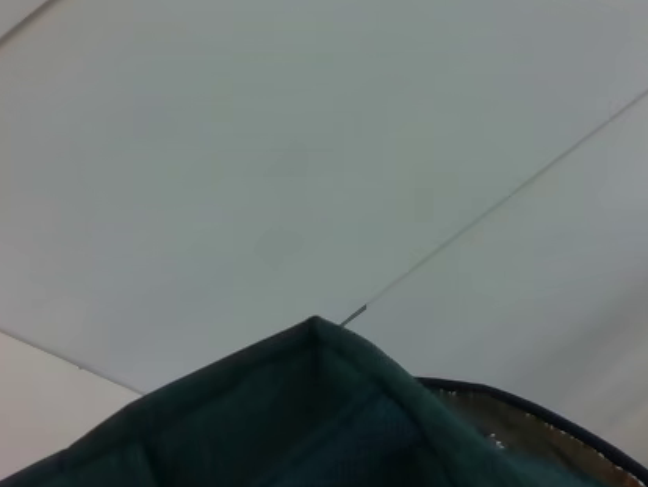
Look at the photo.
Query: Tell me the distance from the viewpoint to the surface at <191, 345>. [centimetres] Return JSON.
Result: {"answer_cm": 61.6}
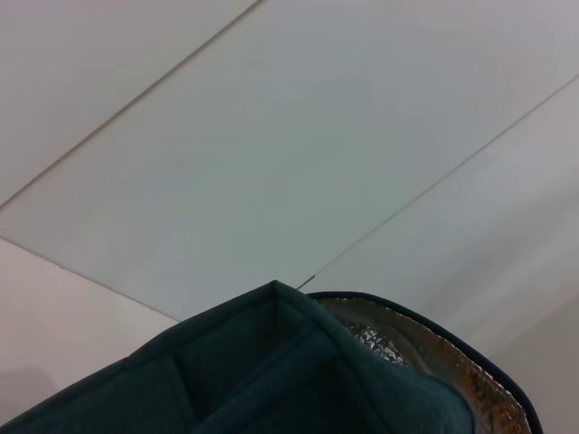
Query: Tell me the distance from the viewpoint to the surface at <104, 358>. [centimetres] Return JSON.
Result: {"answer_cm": 43.4}
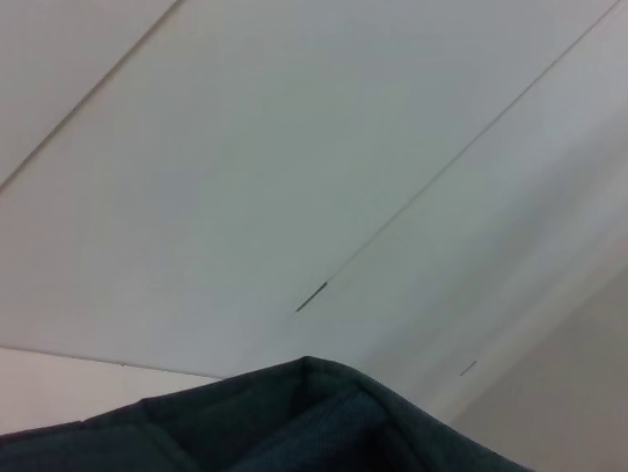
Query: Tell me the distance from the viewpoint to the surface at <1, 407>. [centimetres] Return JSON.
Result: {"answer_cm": 44.0}
